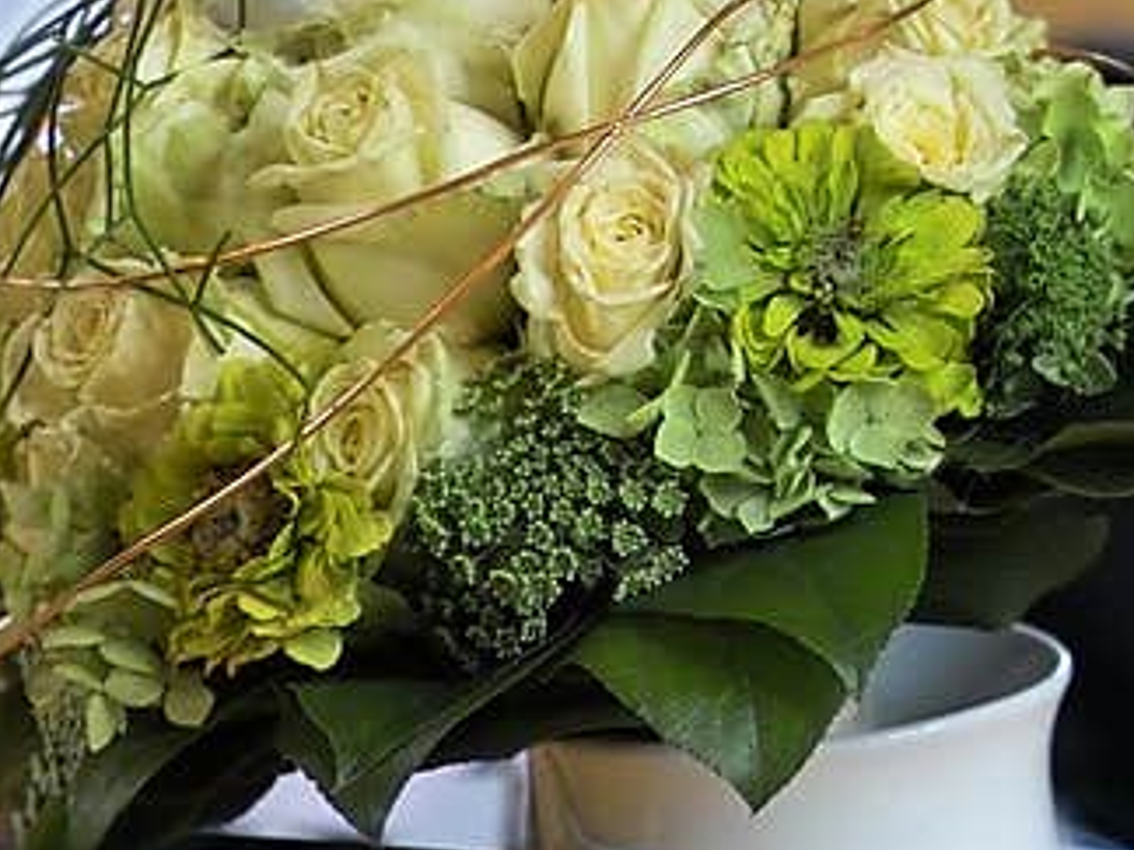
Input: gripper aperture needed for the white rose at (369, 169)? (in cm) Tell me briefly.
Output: Looks like 4.6 centimeters.
